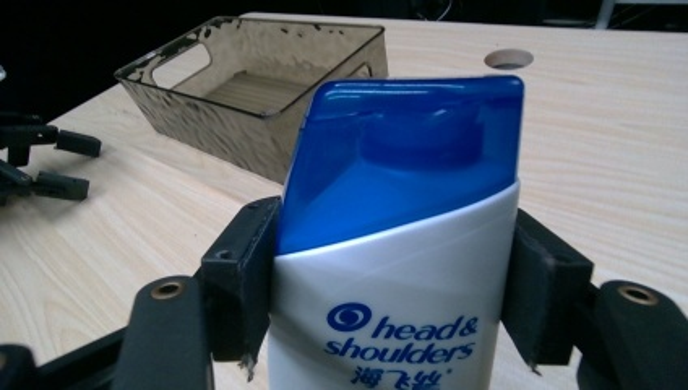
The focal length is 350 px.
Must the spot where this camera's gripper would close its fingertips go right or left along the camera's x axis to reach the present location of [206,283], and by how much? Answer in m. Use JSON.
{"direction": "left", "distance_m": 0.035}

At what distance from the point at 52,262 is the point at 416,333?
35.7cm

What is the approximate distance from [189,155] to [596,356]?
39.3cm

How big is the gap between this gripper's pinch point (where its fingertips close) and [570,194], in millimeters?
200

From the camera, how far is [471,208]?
72mm

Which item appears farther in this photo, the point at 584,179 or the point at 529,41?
the point at 529,41

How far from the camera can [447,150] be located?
7.4 centimetres

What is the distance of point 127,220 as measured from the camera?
0.33 metres

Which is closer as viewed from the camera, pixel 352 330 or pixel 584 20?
pixel 352 330

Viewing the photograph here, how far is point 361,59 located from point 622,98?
0.23 m

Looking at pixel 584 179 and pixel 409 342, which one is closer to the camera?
pixel 409 342

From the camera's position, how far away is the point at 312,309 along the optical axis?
0.08m

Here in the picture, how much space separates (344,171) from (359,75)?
0.25 metres

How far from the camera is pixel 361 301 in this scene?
7.5 cm

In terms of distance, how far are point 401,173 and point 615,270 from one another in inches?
7.82

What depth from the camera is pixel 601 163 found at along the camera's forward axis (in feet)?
0.85

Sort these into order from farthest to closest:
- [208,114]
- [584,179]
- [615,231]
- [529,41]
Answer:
[529,41] > [208,114] > [584,179] > [615,231]

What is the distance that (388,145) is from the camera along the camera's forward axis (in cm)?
7.5

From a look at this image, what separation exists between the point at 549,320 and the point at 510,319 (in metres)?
0.01

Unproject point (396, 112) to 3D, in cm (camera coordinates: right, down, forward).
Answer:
(1.1, -1.7, 7.4)

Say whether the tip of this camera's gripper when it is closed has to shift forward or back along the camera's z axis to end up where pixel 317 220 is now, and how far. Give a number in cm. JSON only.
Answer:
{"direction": "back", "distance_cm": 3.5}

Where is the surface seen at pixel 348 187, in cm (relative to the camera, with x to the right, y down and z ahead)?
(0.1, -0.2, 7.6)

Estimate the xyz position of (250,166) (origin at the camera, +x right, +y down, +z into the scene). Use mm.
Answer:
(-87, -26, 329)

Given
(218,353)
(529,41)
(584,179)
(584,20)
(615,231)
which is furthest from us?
(584,20)

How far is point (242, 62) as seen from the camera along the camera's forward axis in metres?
0.49

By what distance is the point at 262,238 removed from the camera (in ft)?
0.26

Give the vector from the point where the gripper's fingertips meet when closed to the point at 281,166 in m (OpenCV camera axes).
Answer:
(-0.059, -0.030, 0.176)
